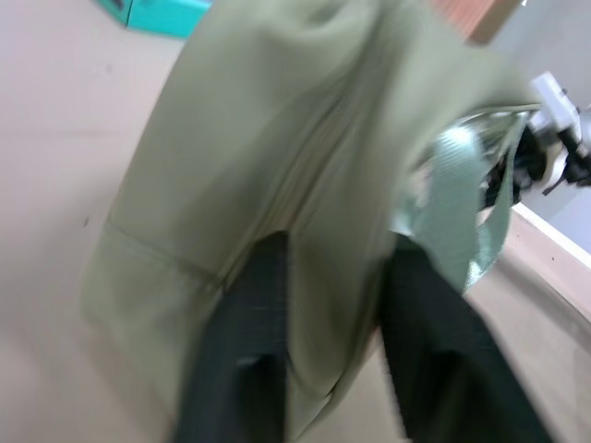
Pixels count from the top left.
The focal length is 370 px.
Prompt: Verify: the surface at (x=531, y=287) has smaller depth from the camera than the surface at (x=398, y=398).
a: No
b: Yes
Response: a

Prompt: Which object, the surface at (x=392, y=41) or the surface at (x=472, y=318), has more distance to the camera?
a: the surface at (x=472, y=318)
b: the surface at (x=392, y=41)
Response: b

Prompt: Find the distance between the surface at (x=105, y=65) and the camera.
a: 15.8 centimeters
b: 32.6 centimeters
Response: b

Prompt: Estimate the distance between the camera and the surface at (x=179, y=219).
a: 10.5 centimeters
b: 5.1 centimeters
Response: a

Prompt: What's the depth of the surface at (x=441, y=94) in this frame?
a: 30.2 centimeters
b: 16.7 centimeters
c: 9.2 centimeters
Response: c

